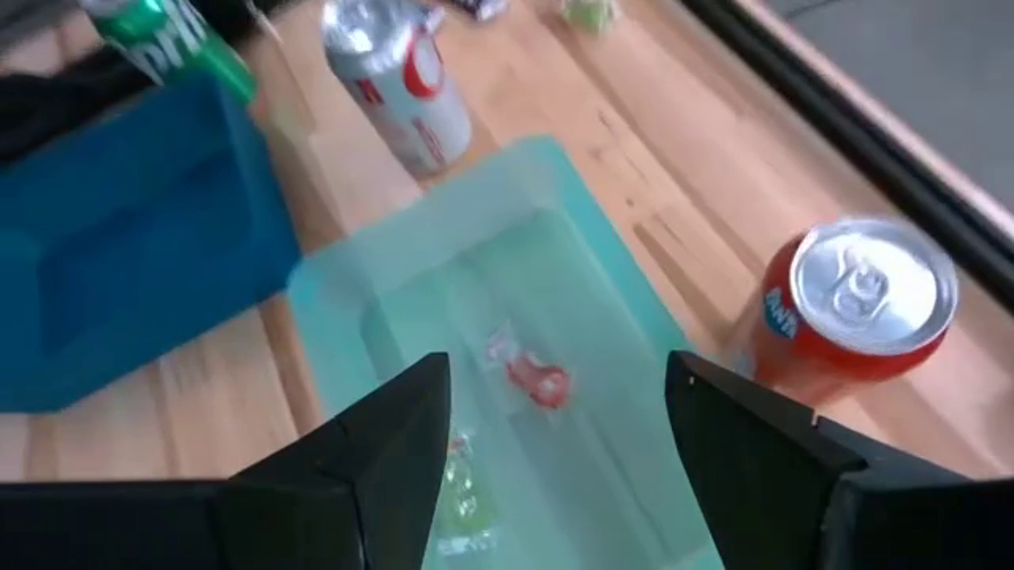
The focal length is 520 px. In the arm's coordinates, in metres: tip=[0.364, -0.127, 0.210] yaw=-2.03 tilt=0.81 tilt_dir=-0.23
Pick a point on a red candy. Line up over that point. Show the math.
Red candy: at (533, 380)
Going straight down, the gripper lands at: (621, 464)
Error right in the picture ≈ -0.051 m
Error up in the picture ≈ 0.051 m
Picture right, in the arm's axes = (cos(yaw), sin(yaw)) = (cos(-2.03), sin(-2.03)) = (-0.443, -0.896)
Picture up, in the arm's axes = (-sin(yaw), cos(yaw)) = (0.896, -0.443)
Move = error right × picture right + error up × picture up = -0.051 × (-0.443, -0.896) + 0.051 × (0.896, -0.443) = (0.068, 0.023) m
New position = tip + move = (0.364, -0.127) + (0.068, 0.023) = (0.432, -0.104) m
Distance to move = √(0.068² + 0.023²) = 0.072 m
Lined up already (within 0.02 m)? 0.072 ≥ 0.02, so no
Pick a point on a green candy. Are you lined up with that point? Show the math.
Green candy: at (460, 474)
Going straight down, the gripper lands at: (621, 464)
Error right in the picture ≈ -0.098 m
Error up in the picture ≈ -0.004 m
Picture right, in the arm's axes = (cos(yaw), sin(yaw)) = (cos(-2.03), sin(-2.03)) = (-0.443, -0.896)
Picture up, in the arm's axes = (-sin(yaw), cos(yaw)) = (0.896, -0.443)
Move = error right × picture right + error up × picture up = -0.098 × (-0.443, -0.896) + (-0.004) × (0.896, -0.443) = (0.040, 0.090) m
New position = tip + move = (0.364, -0.127) + (0.040, 0.090) = (0.404, -0.037) m
Distance to move = √(0.040² + 0.090²) = 0.098 m
Lined up (within 0.02 m)? 0.098 ≥ 0.02, so no
